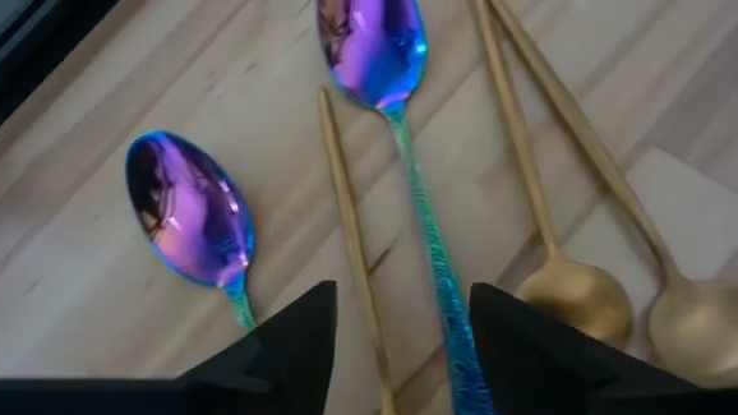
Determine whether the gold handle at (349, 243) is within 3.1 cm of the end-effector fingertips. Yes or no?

no

